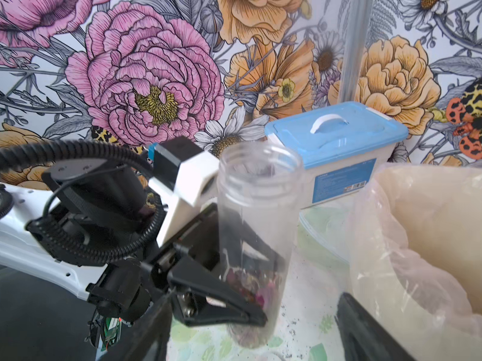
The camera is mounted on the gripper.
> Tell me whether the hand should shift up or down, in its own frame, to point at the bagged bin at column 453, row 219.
down
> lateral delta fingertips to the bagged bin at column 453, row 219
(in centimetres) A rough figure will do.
30 right
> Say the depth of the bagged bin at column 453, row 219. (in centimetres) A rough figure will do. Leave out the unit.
31
